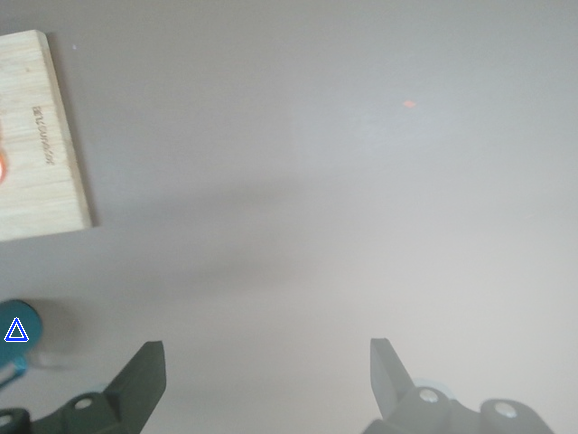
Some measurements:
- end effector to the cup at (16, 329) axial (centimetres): 27.1
